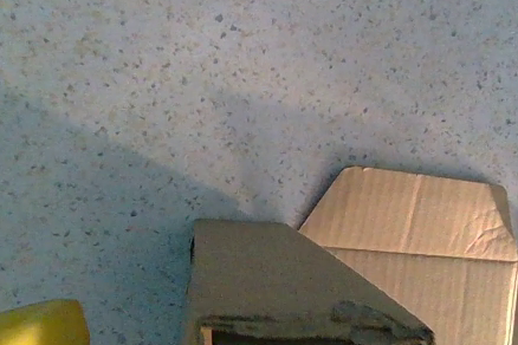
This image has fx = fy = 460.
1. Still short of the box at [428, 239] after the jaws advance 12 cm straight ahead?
yes
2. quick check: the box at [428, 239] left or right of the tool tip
right
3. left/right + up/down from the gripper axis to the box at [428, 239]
right by 7.4 cm, then down by 9.5 cm
